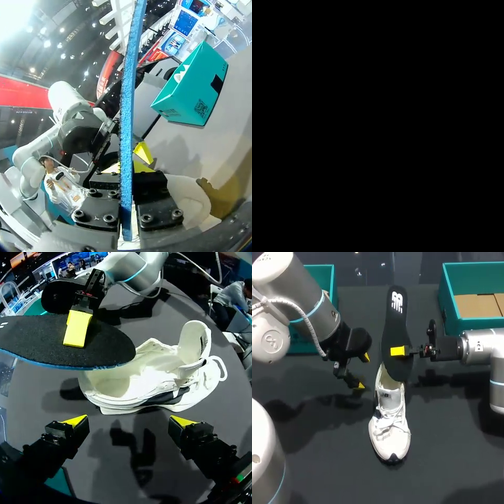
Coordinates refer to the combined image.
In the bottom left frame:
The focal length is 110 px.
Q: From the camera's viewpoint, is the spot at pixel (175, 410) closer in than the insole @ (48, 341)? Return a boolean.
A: False
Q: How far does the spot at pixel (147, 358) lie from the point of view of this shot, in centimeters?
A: About 18.2 cm from the camera.
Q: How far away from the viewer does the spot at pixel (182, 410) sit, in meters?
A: Looks like 0.210 m.
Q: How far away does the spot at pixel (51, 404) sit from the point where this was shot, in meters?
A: Its depth is about 0.248 m.
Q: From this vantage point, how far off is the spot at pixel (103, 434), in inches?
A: Somewhere near 8.2 in.
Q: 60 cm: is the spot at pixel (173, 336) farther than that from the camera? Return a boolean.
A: False
